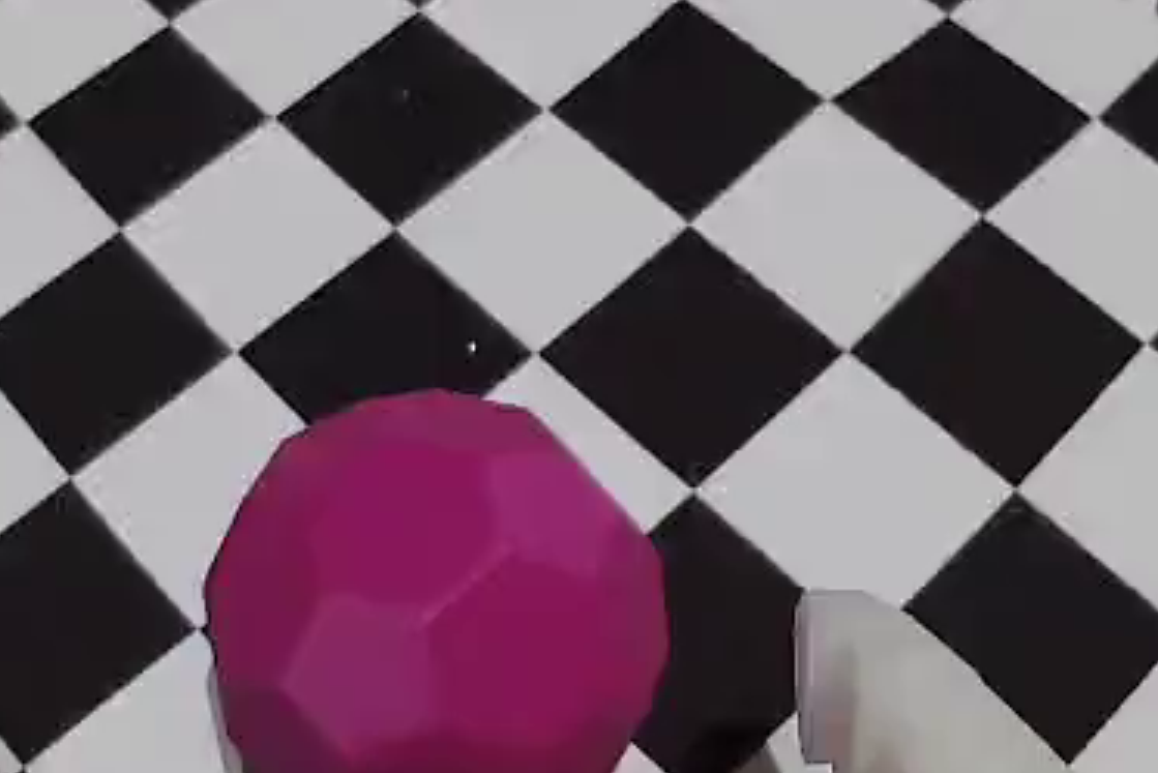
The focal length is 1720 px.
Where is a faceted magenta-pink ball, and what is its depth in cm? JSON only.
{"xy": [436, 597], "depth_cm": 10.8}
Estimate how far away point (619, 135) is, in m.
0.167
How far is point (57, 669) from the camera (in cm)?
13.7
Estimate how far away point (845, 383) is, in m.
0.153
